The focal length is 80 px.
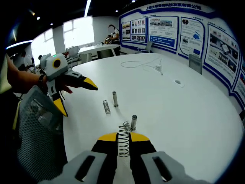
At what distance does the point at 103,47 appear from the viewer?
1.863 metres

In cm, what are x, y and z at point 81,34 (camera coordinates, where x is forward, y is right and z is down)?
(285.6, -221.6, -309.3)

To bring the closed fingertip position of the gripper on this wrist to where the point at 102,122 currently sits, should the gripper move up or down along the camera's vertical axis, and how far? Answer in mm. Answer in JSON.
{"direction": "down", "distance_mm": 22}

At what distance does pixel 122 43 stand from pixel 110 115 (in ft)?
15.706

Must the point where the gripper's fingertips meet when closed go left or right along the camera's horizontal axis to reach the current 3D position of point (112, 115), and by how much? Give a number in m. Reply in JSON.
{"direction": "left", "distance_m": 0.041}

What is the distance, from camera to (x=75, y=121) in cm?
22.6

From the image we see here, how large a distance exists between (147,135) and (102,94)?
0.237 m

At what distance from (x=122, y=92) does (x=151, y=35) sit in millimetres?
2816

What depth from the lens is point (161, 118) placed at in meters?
0.233

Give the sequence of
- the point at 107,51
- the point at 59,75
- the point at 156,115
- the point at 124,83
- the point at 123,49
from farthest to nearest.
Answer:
the point at 123,49 → the point at 107,51 → the point at 124,83 → the point at 156,115 → the point at 59,75

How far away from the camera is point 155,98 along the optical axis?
12.08 inches

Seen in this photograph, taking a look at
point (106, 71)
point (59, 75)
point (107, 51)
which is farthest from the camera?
point (107, 51)

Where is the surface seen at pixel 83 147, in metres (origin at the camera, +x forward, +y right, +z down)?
(0.163, -0.109, 0.140)

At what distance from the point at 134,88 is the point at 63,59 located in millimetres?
298

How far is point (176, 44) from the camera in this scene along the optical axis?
147.8 centimetres

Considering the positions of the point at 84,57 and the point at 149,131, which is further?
the point at 84,57

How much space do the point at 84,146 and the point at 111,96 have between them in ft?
0.697

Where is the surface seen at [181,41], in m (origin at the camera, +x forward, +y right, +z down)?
(1.326, 1.463, -1.368)

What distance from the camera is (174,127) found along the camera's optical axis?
0.656 ft

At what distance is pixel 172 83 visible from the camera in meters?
0.393

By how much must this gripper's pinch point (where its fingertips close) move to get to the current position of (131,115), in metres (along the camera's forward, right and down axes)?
(0.123, 0.018, 0.002)

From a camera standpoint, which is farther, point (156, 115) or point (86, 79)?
point (156, 115)

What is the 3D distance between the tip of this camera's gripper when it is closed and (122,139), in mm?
83

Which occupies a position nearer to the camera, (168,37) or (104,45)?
(168,37)

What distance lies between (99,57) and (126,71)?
318.2cm

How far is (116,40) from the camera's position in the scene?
225.8cm

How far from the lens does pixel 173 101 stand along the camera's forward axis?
0.938 ft
